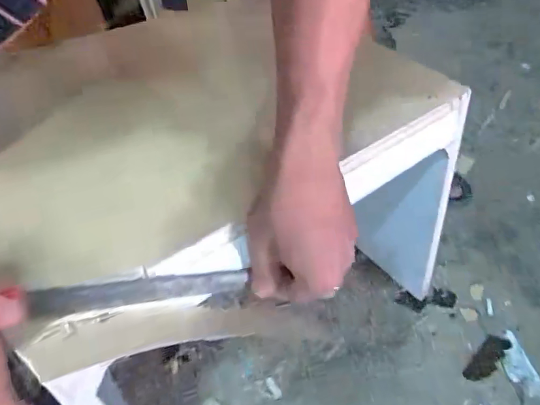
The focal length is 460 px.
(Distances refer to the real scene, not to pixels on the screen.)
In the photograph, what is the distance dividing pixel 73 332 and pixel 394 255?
514 mm

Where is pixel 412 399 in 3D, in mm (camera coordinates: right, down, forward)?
(199, 269, 627)

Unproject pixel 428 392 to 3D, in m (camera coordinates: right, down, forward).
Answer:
(0.224, 0.264, 0.631)

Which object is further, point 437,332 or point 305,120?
point 437,332

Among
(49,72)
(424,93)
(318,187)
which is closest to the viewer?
(318,187)

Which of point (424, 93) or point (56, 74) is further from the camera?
point (56, 74)

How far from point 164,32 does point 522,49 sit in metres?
1.115

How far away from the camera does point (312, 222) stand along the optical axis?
1.071 ft

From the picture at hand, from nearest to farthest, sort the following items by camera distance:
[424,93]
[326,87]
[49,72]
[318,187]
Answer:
[326,87] < [318,187] < [424,93] < [49,72]

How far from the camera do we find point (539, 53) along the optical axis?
120.5cm

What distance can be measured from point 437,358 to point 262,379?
25.5cm

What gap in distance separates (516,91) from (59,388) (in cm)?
123.5

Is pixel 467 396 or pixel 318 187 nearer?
pixel 318 187

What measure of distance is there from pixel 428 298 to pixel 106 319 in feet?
1.825

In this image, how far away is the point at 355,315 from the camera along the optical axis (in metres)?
0.746

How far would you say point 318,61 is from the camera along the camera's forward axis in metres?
0.273

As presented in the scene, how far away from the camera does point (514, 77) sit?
3.987 feet

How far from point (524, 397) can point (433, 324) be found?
15.9cm

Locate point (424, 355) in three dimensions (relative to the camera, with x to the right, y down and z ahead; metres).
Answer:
(0.234, 0.229, 0.678)

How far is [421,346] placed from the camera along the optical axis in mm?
690

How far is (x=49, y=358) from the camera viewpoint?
1.065 feet

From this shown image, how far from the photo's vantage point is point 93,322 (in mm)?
326

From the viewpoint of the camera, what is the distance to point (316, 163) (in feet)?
1.015
